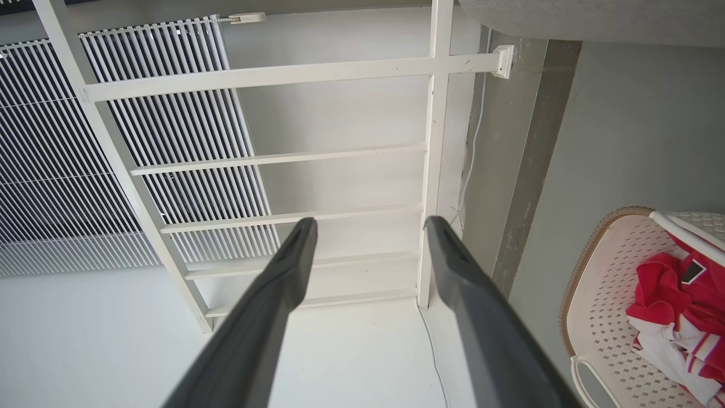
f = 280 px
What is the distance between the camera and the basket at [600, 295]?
About 42 cm from the camera.
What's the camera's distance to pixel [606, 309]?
Somewhere near 43 cm.
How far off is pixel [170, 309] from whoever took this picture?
Pixel [170, 309] sits about 113 cm away.
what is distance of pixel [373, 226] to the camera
About 117 cm.
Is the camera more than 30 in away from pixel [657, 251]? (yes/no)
No.
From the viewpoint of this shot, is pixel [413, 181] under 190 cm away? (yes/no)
Yes.
